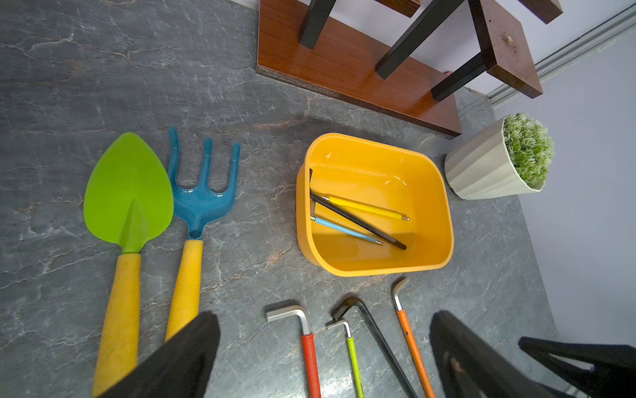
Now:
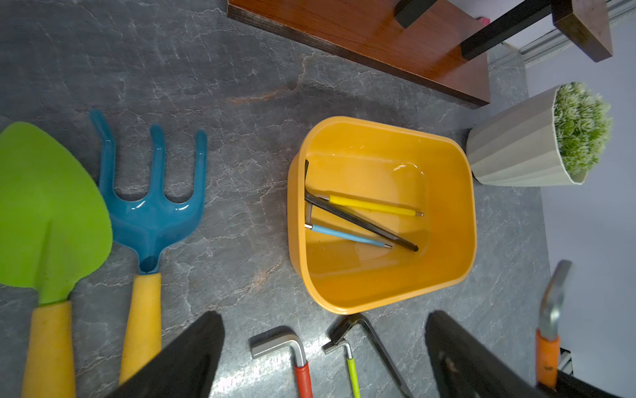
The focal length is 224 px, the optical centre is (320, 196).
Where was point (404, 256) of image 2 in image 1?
[394, 252]
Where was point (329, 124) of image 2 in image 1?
[325, 138]
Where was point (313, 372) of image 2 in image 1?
[317, 345]
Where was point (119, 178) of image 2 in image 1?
[179, 174]
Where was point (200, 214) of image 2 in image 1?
[232, 202]
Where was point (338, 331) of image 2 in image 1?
[338, 312]
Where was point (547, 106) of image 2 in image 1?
[498, 130]
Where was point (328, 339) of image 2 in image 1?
[330, 318]
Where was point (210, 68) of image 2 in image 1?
[243, 104]
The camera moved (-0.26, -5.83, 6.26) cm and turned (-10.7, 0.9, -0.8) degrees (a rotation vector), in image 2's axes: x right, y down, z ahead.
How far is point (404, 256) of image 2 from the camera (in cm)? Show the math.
In image 1: (394, 252)
Lens distortion: small
Corrected for the turn = (394, 252) rotated by (10.7, -0.9, 0.8) degrees = (388, 210)
Shift in y = 210 − 256 = -46 px
Pixels from centre = 210 − 196 = 14 px
Depth = (focal length × move down − pixels from centre × move ahead) ÷ shift = (224 × (-5.83) − 14 × 6.26) ÷ (-46) = (-1305.92 − 87.64) ÷ (-46) = -1393.56 ÷ (-46) = 30.3 cm
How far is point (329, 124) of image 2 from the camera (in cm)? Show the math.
In image 1: (325, 138)
Lens distortion: small
Corrected for the turn = (325, 138) rotated by (10.7, -0.9, 0.8) degrees = (323, 91)
Shift in y = 91 − 124 = -33 px
Pixels from centre = 91 − 196 = -105 px
Depth = (focal length × move down − pixels from centre × move ahead) ÷ shift = (224 × (-5.83) − (-105) × 6.26) ÷ (-33) = (-1305.92 − (-657.3)) ÷ (-33) = -648.62 ÷ (-33) = 19.7 cm
